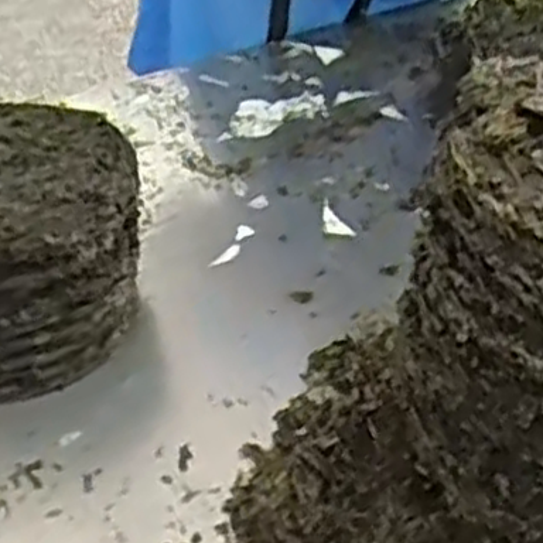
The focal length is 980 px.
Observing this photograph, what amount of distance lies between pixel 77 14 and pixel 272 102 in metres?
1.828

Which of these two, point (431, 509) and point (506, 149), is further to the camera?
point (431, 509)

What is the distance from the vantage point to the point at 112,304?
0.827 metres

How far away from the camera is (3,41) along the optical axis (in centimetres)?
273.5

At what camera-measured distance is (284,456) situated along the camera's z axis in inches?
29.91

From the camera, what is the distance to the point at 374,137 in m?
1.078

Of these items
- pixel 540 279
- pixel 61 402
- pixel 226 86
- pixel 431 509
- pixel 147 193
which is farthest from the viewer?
pixel 226 86

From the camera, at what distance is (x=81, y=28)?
2780 mm

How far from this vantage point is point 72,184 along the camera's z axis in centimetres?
78.7

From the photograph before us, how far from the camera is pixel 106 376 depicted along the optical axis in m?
0.837

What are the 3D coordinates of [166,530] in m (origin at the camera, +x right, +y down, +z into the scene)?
(-0.074, 0.185, 0.726)

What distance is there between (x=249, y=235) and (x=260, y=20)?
36.7 cm

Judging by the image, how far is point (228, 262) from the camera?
936 mm

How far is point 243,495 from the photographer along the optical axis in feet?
2.445

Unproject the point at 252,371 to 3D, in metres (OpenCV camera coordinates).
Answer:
(-0.015, 0.083, 0.835)

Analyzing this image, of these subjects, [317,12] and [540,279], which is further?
[317,12]

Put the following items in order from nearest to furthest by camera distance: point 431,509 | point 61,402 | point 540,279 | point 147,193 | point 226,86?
point 540,279, point 431,509, point 61,402, point 147,193, point 226,86

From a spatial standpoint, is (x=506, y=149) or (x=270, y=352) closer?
(x=506, y=149)

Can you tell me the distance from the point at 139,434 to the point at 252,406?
0.091 m

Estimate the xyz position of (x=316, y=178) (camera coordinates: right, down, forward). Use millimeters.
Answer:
(47, -97, 1029)

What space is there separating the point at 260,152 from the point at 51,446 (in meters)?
0.416

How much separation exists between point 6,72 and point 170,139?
1.766 meters

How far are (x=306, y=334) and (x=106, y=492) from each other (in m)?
0.216
